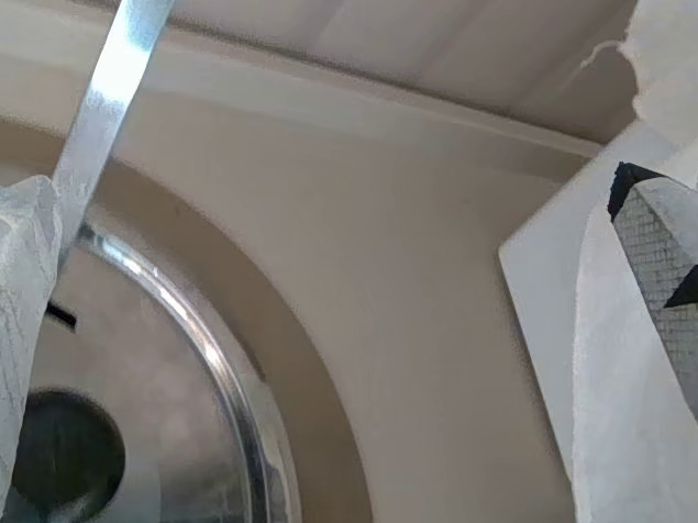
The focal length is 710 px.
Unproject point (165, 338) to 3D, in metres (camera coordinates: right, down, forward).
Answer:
(-0.072, 0.030, 0.272)

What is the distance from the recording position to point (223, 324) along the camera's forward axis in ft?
0.927

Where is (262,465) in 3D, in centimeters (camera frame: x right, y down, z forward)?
(-3.3, 7.6, 26.9)

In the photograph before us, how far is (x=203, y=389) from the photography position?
0.272m

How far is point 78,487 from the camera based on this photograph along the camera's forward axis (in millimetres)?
221

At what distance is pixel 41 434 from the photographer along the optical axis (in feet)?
0.727

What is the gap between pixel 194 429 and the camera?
0.863ft

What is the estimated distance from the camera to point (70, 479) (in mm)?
220

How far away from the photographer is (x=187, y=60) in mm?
325

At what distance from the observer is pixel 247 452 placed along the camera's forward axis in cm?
27.0
